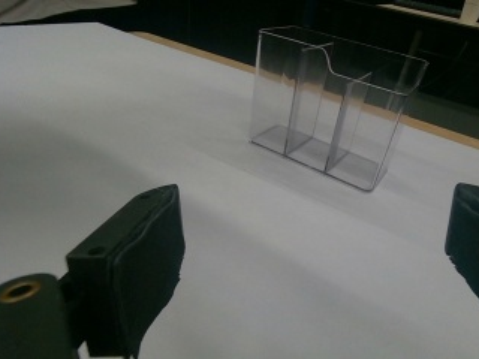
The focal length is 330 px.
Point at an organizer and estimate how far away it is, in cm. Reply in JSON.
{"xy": [336, 84], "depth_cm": 24.4}
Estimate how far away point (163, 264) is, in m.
0.081
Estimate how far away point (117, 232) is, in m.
0.067
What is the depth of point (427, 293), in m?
0.193
